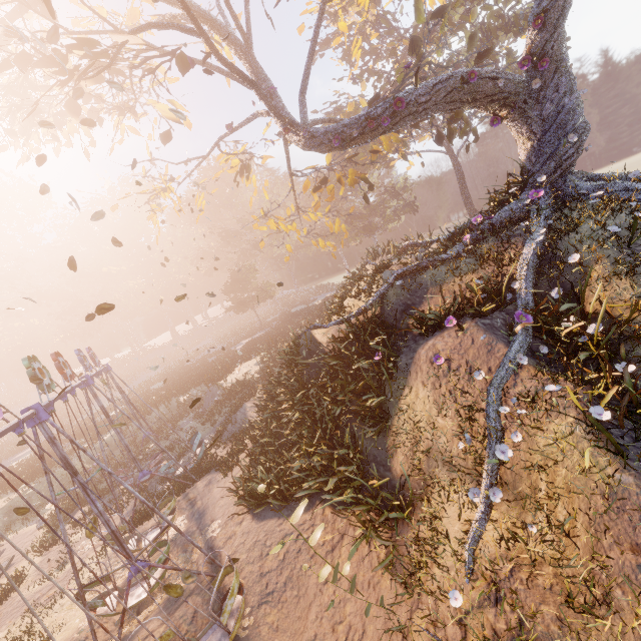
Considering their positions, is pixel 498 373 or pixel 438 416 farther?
pixel 438 416

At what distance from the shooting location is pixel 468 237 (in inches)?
422

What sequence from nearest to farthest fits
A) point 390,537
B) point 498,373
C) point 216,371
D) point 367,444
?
point 498,373
point 390,537
point 367,444
point 216,371

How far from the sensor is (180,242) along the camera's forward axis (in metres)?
64.1

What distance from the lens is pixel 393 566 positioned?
6.33 m

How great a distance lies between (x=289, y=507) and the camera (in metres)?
9.95

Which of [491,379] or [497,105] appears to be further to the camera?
[497,105]

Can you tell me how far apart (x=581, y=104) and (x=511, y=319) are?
749 cm

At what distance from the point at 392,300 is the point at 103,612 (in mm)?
12296

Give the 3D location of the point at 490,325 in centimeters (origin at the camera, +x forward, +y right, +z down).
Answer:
(787, 417, 11)

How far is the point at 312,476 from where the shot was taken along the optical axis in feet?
33.1

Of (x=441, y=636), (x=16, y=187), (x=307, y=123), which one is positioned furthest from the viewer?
(x=16, y=187)

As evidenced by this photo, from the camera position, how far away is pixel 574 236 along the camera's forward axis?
801 centimetres

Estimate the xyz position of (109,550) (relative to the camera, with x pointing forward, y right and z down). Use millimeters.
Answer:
(11984, -7883, 8595)

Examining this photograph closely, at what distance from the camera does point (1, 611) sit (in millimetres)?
11352

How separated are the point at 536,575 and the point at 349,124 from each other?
41.4 ft

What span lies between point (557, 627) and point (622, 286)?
6.45 m

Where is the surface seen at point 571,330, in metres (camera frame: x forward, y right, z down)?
(6.98, 5.47, 0.21)

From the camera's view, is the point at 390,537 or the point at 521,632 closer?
the point at 521,632

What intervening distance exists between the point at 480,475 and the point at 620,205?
7.81 metres

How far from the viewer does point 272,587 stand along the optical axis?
26.5 ft

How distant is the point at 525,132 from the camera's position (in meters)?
10.5

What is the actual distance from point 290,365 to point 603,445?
354 inches
